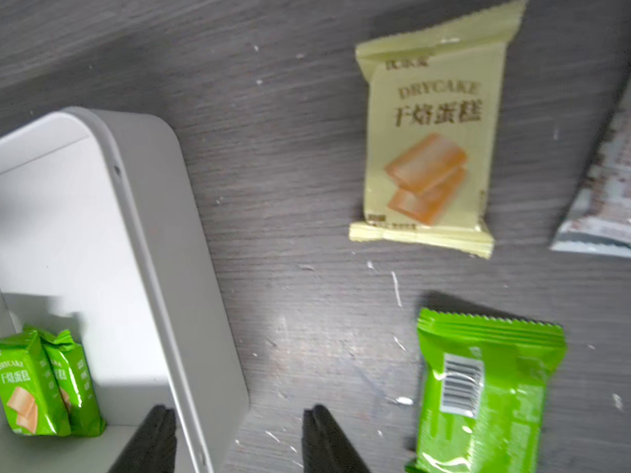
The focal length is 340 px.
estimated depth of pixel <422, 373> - 18.6 cm.
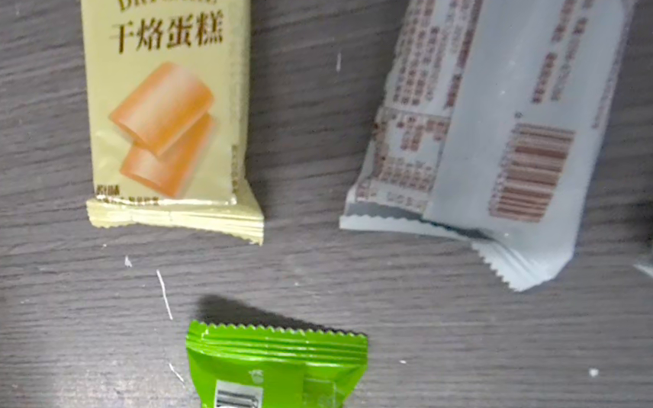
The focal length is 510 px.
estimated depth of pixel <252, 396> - 15.3 cm.
